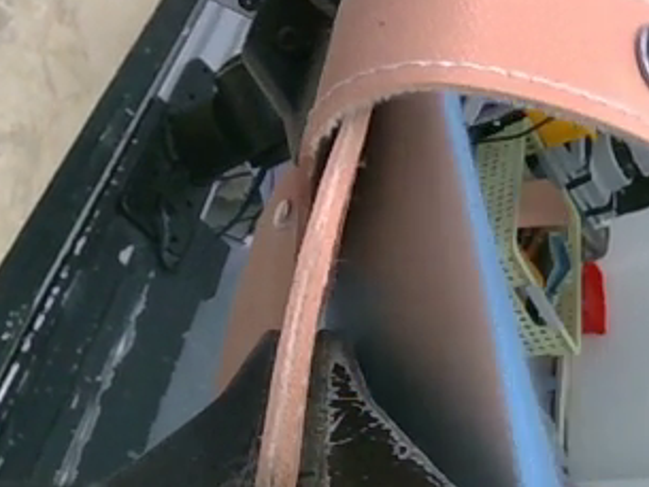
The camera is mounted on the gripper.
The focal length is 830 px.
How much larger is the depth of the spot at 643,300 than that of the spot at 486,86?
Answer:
~3.448 m.
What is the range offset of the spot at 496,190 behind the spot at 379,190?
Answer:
~0.984 m.
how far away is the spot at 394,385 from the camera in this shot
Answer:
~0.116 m.
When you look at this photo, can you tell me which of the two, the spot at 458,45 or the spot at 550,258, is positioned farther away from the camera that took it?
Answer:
The spot at 550,258.
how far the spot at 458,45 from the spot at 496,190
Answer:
~1.050 m.
